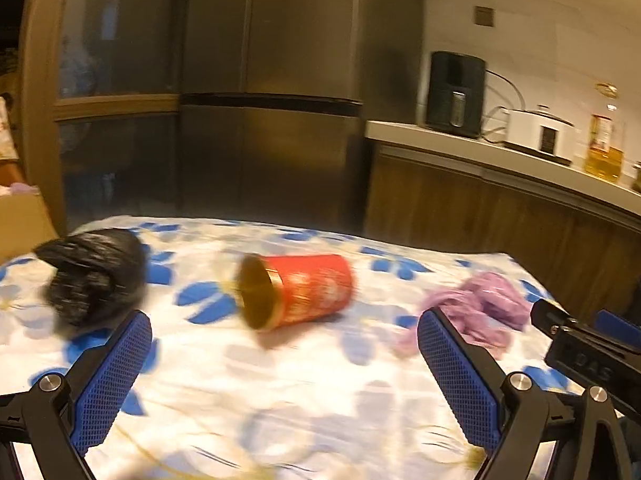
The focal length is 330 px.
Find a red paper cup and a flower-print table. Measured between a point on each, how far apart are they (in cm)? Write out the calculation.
Red paper cup: pixel (302, 294), depth ≈ 23.4 cm
Flower-print table: pixel (234, 408), depth ≈ 18.2 cm
Gap across the image ≈ 7.9 cm
Depth gap = 23.4 − 18.2 = 5.2 cm
Straight-line distance = √(gap across the image² + depth gap²) = √(7.9² + 5.2²) = 9.5 cm
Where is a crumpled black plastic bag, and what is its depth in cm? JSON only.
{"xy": [94, 281], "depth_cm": 20.9}
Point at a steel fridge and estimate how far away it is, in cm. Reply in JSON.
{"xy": [276, 65], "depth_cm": 86.0}
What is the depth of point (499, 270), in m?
0.436
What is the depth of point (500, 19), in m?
0.934
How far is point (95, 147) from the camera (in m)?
1.011
